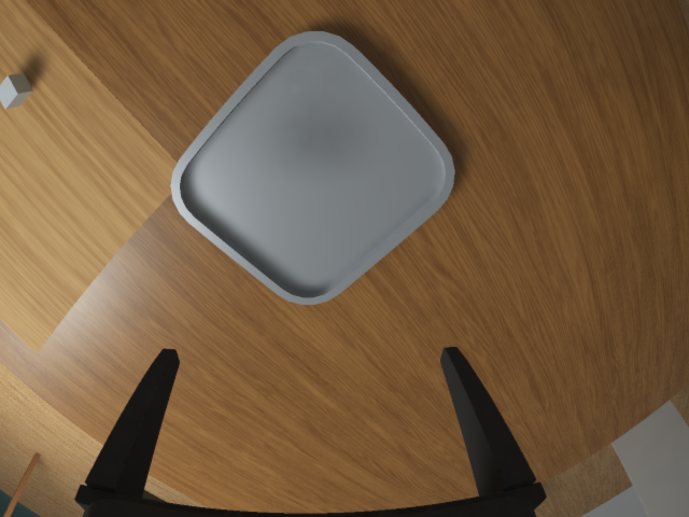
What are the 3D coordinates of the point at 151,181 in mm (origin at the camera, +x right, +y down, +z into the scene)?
(-161, -65, 278)

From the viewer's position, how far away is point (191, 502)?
1.795 m

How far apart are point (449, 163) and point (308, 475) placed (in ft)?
1.574

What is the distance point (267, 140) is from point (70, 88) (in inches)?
7.21

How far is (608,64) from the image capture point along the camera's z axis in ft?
0.820

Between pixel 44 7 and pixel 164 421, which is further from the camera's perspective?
pixel 164 421

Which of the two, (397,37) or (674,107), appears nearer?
(397,37)

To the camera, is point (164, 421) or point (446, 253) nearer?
point (446, 253)

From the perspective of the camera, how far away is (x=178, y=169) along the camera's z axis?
0.868ft

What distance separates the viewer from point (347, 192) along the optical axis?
29.4 cm

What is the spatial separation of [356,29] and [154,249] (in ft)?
0.833

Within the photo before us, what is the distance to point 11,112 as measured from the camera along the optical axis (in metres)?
0.228

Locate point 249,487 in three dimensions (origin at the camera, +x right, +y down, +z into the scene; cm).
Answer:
(-14.8, 37.8, 51.8)

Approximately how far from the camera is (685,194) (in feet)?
1.034

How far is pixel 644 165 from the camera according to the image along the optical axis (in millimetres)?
297

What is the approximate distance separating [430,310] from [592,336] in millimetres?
246

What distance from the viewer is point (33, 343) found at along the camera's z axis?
0.357 metres
